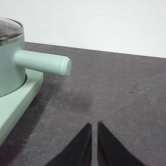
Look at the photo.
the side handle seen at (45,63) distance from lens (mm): 295
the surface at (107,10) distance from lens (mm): 674
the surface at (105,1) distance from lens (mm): 663
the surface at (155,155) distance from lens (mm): 297
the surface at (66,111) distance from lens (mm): 382
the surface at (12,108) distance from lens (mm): 288
